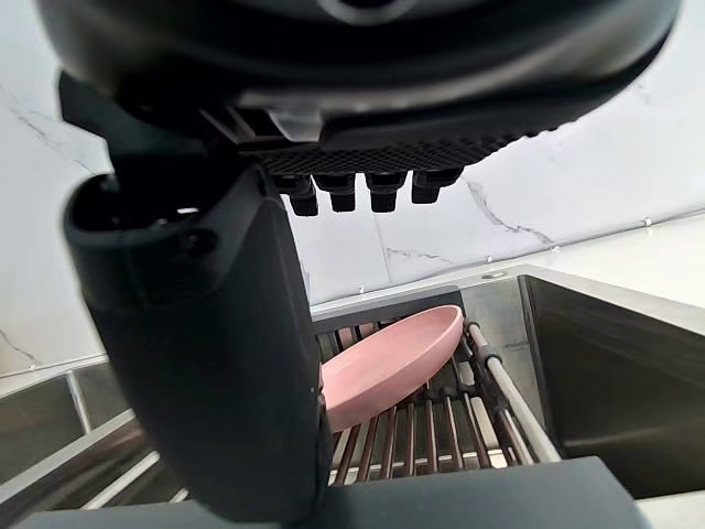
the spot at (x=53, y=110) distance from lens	61.5 centimeters
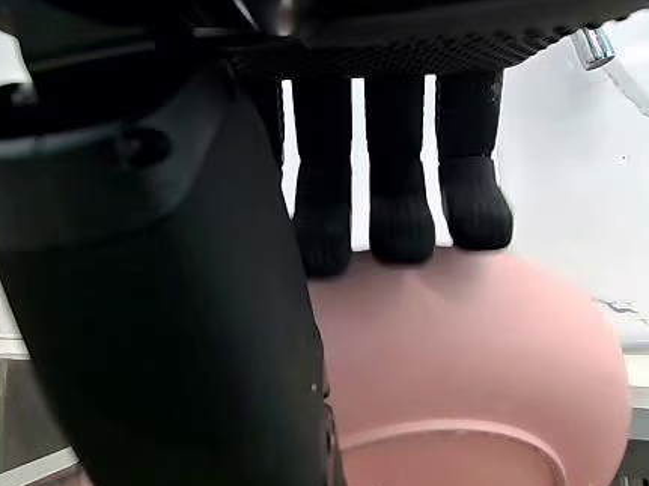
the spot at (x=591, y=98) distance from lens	33.5 centimeters
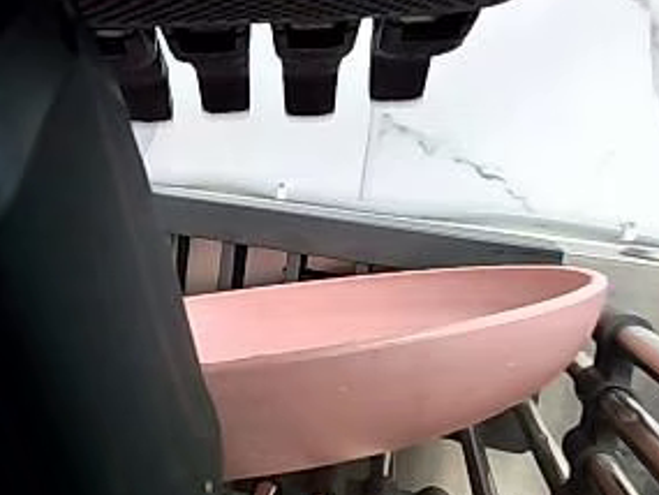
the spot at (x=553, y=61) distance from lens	43.2 centimeters
